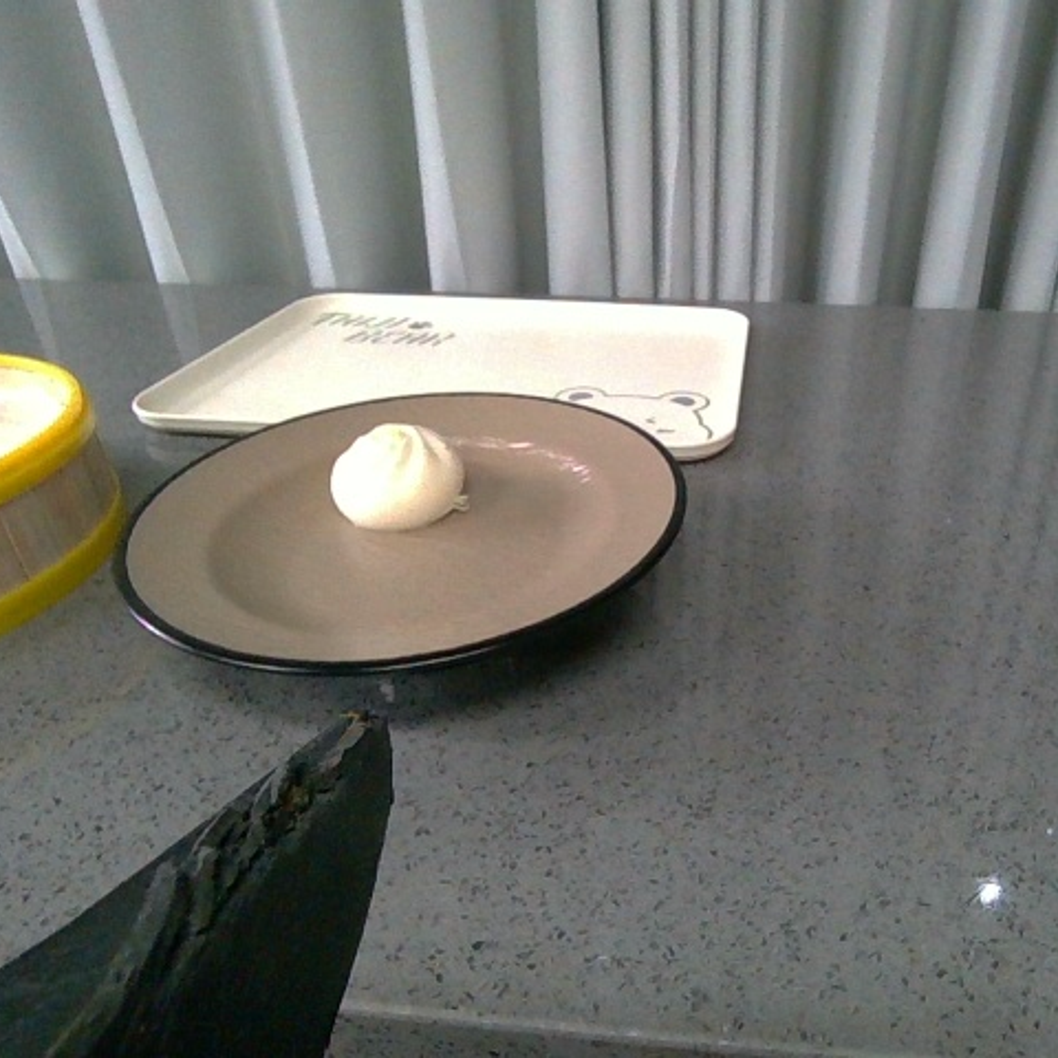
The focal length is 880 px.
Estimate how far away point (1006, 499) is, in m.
0.469
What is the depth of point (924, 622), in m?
0.372
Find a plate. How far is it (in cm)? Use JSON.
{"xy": [243, 563], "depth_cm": 35.6}
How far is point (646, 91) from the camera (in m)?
0.706
